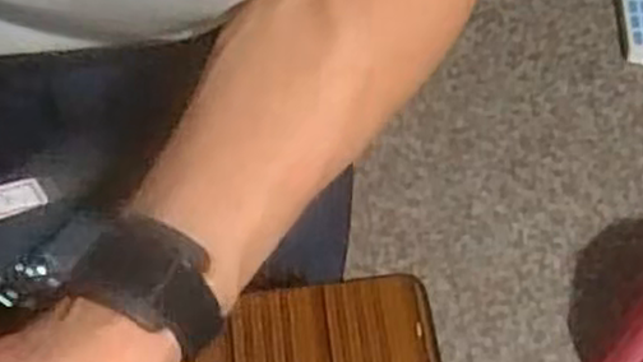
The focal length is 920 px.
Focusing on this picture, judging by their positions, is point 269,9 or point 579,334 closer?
point 269,9

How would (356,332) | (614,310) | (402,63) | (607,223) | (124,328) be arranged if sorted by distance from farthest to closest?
(607,223)
(614,310)
(356,332)
(402,63)
(124,328)

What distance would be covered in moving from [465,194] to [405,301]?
0.926 metres

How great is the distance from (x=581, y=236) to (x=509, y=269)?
0.128 metres

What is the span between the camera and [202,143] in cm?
35.6

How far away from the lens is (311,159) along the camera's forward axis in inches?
13.86

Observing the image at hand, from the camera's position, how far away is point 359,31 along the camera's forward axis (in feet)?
1.199

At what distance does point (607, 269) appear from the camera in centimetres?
128.9

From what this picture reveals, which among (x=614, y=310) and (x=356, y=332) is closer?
(x=356, y=332)

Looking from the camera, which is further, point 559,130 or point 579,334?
point 559,130

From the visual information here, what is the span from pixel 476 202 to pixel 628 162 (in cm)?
26.3

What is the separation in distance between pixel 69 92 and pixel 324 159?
204 millimetres

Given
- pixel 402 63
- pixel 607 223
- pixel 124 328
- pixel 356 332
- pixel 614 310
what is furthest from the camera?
pixel 607 223

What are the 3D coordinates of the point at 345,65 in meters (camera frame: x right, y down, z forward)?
(0.010, -0.045, 0.362)

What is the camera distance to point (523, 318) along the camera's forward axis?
4.226ft

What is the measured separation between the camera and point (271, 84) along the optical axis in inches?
14.24

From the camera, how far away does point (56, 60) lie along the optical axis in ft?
1.648

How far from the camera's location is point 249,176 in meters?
0.347

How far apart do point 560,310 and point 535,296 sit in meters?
0.043

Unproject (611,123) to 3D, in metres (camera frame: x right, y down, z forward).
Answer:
(0.480, -0.098, 1.479)

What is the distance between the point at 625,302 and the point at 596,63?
19.62 inches

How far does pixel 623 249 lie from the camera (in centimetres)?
133.1

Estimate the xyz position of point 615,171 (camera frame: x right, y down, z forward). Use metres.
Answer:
(0.471, -0.017, 1.428)
